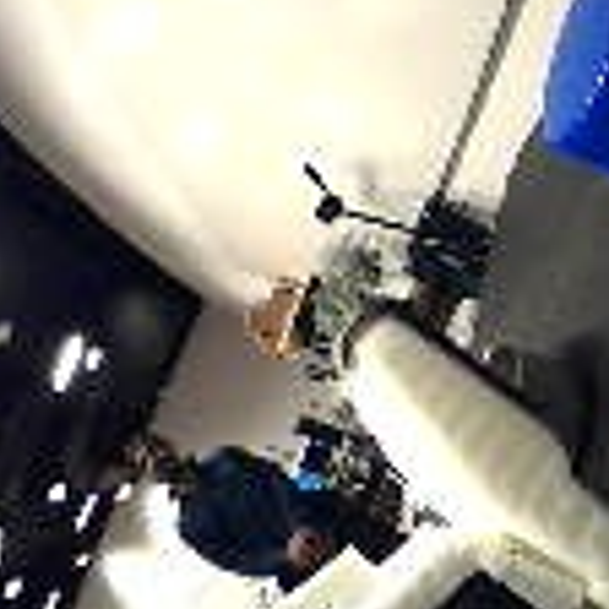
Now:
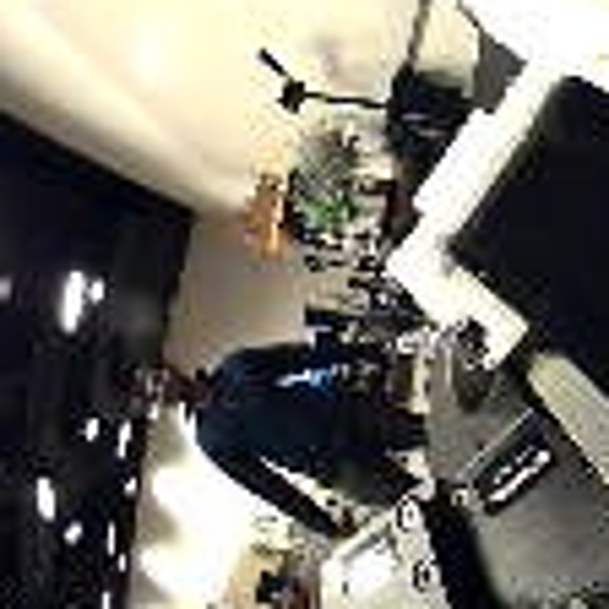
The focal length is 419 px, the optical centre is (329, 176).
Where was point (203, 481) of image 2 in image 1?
[162, 570]
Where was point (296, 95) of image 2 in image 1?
[331, 209]
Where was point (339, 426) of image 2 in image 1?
[321, 535]
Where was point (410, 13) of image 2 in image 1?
[448, 147]
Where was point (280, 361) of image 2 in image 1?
[266, 464]
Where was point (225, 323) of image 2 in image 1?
[217, 415]
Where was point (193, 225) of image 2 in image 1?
[200, 313]
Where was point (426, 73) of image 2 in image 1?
[455, 204]
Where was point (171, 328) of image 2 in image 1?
[159, 410]
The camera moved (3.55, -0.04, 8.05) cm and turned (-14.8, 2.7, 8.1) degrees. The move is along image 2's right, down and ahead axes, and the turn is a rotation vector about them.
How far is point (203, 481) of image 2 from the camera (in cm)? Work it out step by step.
Match in image 1: (162, 570)
Lens distortion: too large to triangulate
Estimated depth ≈ 529.1 cm
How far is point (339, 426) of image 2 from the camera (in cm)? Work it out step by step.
Match in image 1: (321, 535)
Lens distortion: too large to triangulate
Estimated depth ≈ 139.5 cm
